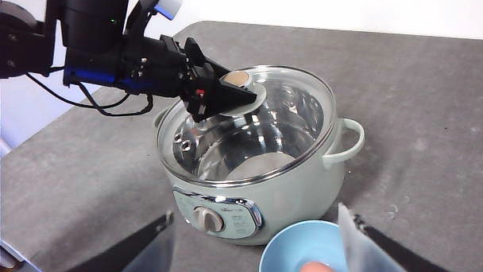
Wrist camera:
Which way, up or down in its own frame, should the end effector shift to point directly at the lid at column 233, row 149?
down
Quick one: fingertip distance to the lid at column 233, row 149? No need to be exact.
42 centimetres
